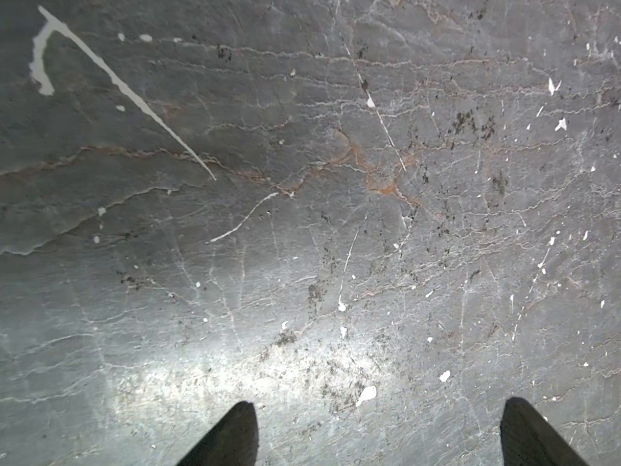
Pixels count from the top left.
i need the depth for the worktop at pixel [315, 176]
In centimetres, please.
15.8
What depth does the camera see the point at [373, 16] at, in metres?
0.154
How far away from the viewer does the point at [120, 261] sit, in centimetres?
14.4
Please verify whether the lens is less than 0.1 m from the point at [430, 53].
no
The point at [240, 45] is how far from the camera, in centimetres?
14.3
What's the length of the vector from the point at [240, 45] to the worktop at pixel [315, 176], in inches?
2.2
